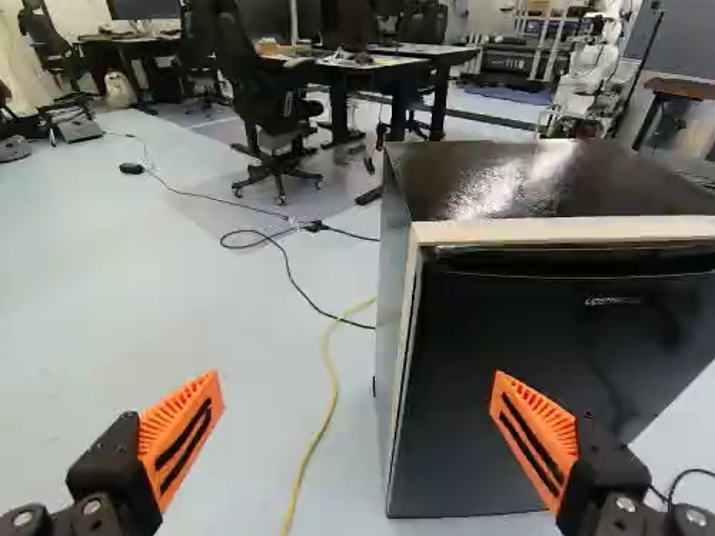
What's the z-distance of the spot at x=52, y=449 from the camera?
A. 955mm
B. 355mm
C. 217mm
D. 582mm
A

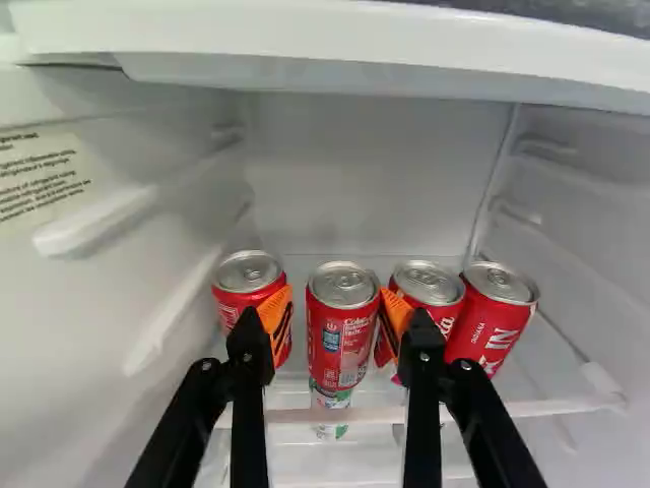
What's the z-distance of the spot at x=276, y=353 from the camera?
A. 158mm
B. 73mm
A

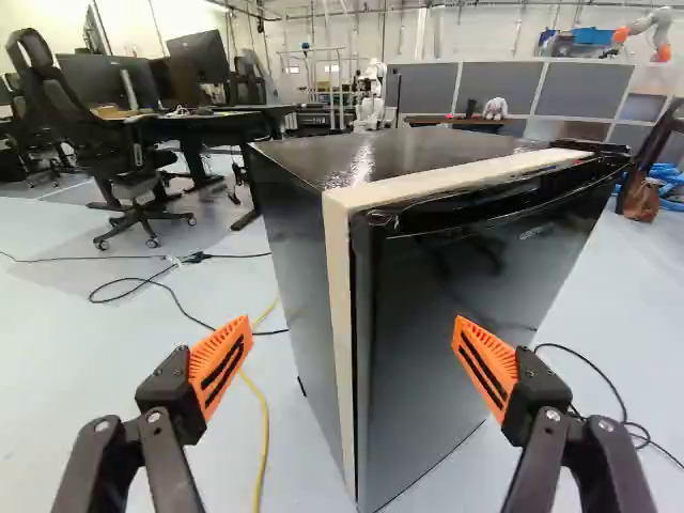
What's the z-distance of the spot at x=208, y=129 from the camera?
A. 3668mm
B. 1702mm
B

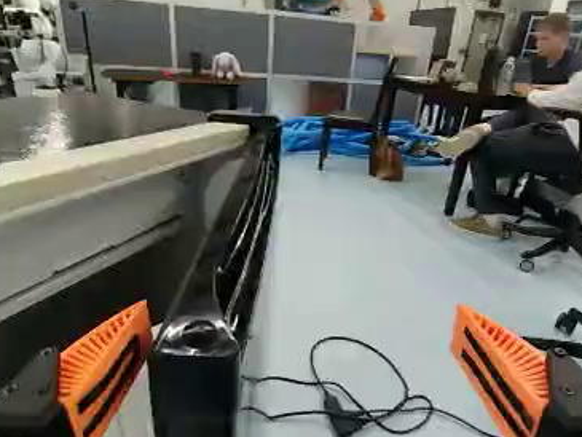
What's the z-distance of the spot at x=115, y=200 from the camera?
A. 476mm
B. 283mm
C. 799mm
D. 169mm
A

